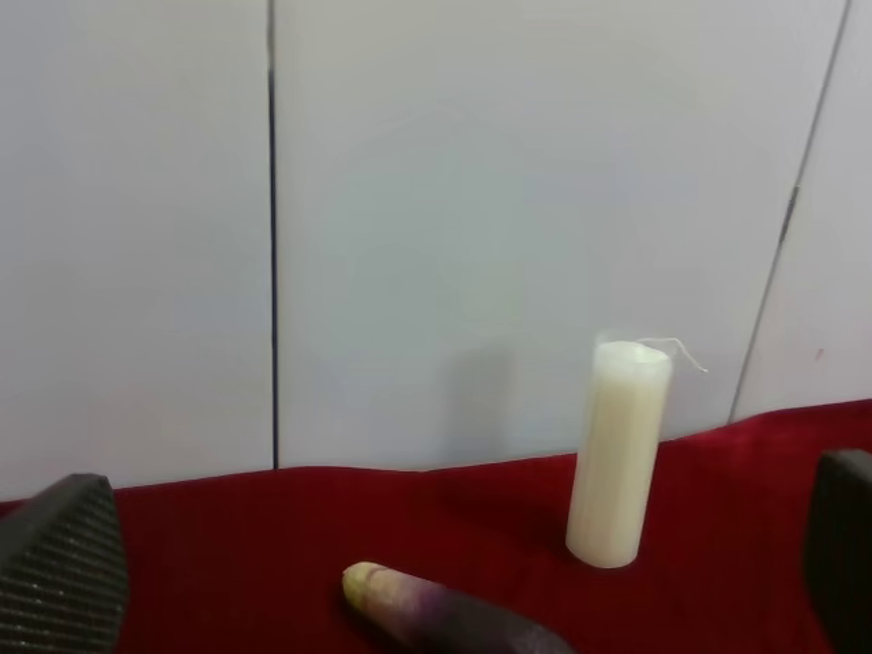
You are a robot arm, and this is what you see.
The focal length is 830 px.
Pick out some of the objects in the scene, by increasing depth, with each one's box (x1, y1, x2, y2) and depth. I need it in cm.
1. purple eggplant: [342, 563, 575, 654], 45.6 cm
2. white candle: [567, 341, 673, 568], 49.1 cm

